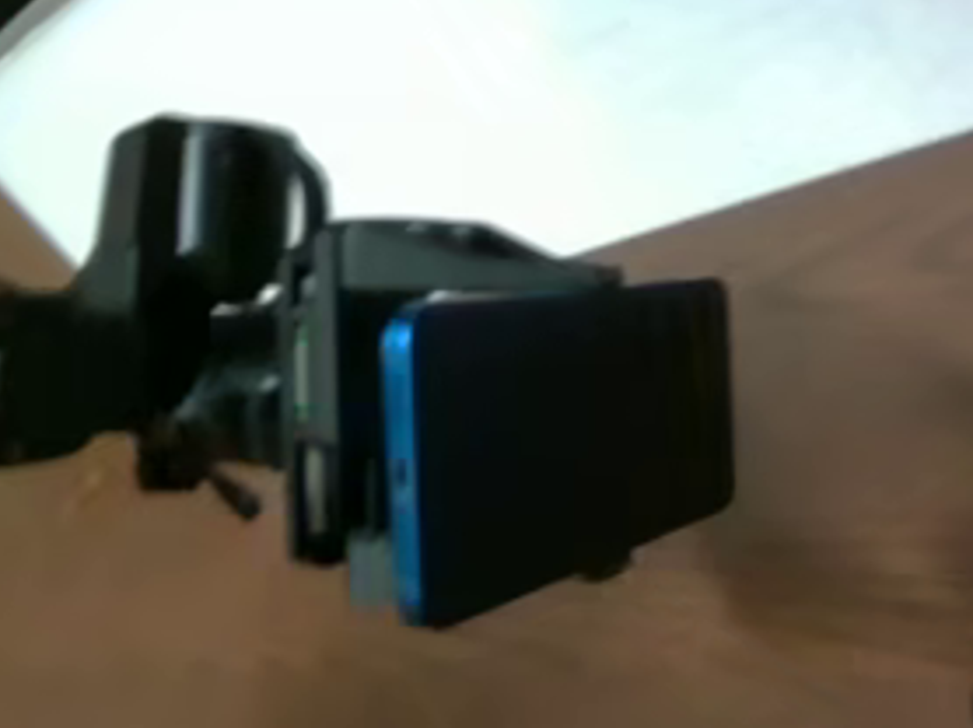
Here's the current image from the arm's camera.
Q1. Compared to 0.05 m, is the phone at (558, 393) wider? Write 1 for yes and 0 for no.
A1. 1

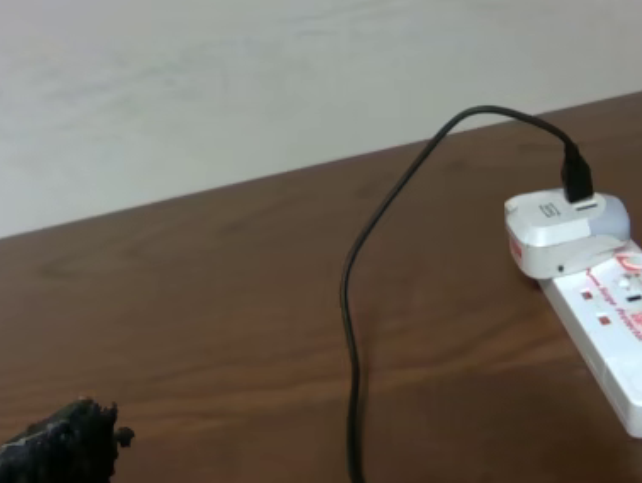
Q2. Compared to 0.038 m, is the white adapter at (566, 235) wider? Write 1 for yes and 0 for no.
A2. 1

